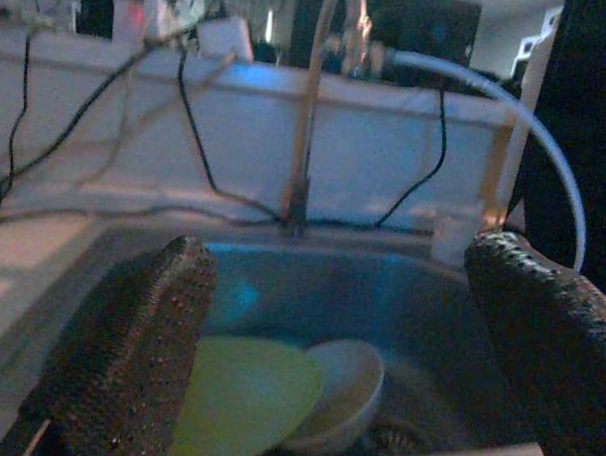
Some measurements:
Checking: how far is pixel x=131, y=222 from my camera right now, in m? The camera is 0.55 metres from pixel x=131, y=222.
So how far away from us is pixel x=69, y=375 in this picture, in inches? Its depth is about 2 inches.
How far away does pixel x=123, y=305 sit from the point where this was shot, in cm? 7 centimetres from the camera.
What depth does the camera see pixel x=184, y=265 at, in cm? The camera is 9 centimetres from pixel x=184, y=265.
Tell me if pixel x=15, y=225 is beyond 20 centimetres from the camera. Yep
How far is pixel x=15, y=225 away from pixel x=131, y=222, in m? ~0.13 metres
